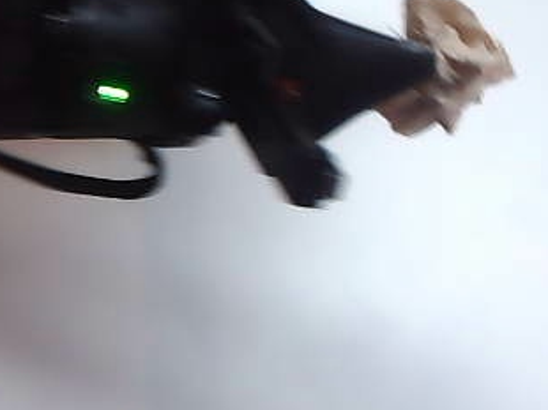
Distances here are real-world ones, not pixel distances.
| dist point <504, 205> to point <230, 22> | 279 mm. |
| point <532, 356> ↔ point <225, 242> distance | 176 mm. |
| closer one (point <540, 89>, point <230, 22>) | Point <230, 22>. |
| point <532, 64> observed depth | 537 mm. |
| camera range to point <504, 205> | 489 mm. |
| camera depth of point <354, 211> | 489 mm. |
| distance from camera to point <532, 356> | 447 mm. |
